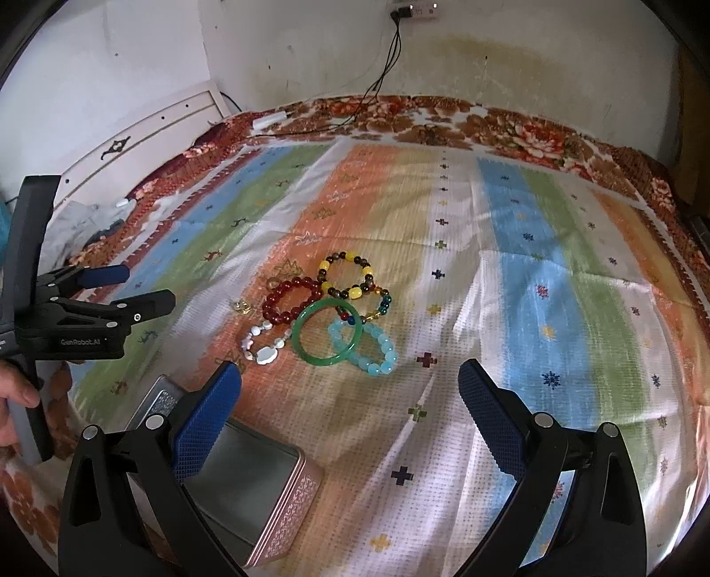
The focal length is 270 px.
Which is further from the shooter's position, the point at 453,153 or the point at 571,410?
the point at 453,153

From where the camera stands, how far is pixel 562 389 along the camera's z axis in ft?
0.660

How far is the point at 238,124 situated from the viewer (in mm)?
905

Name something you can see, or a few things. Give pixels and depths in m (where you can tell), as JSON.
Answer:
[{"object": "green bangle", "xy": [328, 338]}, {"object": "open empty metal tin", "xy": [249, 484], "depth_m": 0.119}, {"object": "white headboard", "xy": [146, 129], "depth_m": 0.698}]

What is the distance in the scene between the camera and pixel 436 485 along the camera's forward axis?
16.1cm

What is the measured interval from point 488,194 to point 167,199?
0.777 m

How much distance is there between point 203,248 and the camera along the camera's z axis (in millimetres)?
403

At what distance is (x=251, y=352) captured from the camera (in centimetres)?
26.9

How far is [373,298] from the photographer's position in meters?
0.307

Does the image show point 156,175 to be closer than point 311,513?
No

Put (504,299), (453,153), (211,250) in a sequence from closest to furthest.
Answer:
(504,299) → (211,250) → (453,153)

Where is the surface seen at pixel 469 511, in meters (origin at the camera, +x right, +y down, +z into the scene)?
(0.088, 0.168, 0.143)

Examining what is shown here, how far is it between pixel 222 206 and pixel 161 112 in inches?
31.76

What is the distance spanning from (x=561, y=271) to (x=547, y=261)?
0.087 ft

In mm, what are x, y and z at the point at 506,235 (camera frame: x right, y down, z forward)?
(231, -84, 360)

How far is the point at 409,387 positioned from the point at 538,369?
0.452 ft

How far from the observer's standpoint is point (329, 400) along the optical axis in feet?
0.751

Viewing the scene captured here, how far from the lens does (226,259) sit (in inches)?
14.74
